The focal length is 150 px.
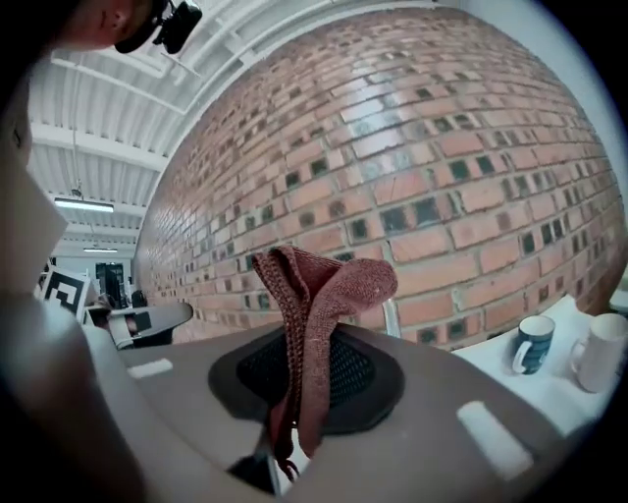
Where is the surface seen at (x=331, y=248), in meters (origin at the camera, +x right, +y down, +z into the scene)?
(0.039, -0.004, 0.328)

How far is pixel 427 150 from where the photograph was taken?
237 millimetres

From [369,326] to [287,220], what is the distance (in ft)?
1.04

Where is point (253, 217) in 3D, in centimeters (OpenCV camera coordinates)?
(-18.4, -9.9, 43.2)

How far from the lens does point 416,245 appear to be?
0.26 metres

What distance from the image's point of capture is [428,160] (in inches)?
9.35

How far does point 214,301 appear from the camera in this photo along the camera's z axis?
1.718 ft

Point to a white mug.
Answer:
[600, 353]

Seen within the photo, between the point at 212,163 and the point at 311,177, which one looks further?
the point at 212,163

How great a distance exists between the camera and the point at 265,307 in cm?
40.5

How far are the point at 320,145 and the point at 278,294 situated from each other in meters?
0.39

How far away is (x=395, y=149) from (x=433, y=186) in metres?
0.11

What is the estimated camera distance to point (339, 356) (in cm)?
7.7

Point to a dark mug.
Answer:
[530,342]

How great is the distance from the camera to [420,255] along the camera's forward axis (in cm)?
25.1

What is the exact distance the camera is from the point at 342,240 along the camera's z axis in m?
0.32

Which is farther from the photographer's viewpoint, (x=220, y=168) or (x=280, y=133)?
(x=220, y=168)

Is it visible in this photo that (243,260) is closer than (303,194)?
No
